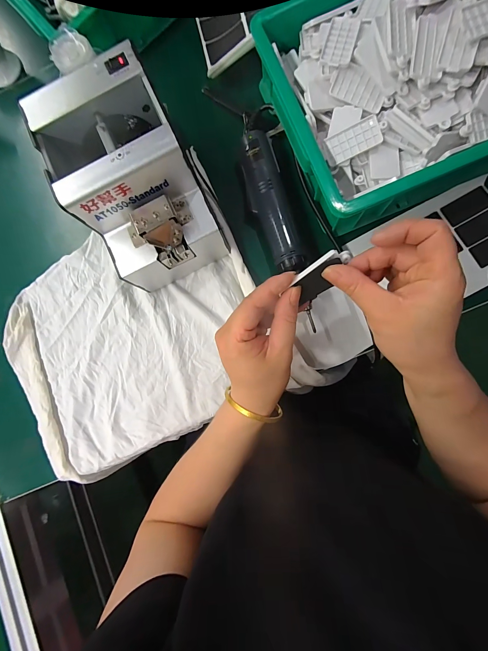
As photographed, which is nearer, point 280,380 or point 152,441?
point 280,380

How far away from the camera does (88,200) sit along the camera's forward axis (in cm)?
26.1

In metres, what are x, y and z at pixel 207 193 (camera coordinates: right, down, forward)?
(-0.050, -0.180, 0.376)

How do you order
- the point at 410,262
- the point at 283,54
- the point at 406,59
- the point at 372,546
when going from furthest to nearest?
the point at 283,54 → the point at 406,59 → the point at 410,262 → the point at 372,546

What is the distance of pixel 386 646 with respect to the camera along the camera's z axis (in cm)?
15.2

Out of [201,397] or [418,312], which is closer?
[418,312]

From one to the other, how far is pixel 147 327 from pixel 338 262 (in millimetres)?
266

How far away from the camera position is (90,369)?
37.6 cm

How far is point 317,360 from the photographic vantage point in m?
0.353

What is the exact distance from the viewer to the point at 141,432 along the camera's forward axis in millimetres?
369

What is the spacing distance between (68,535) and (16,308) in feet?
1.227

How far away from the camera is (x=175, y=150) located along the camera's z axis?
253mm

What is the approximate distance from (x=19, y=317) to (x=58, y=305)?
0.180 ft

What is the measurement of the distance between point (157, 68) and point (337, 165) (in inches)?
12.53

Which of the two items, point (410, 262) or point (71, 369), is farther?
point (71, 369)

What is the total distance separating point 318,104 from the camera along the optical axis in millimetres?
315

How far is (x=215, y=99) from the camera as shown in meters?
0.399

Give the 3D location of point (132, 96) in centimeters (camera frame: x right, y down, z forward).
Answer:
(-11.2, -23.1, 27.7)

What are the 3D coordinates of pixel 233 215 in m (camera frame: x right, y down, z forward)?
(-0.016, -0.156, 0.392)

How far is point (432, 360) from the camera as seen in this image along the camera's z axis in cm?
21.4

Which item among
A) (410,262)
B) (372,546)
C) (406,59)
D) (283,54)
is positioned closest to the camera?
(372,546)

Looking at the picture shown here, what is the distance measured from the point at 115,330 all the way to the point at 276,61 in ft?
1.253

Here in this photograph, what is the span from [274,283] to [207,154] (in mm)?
274
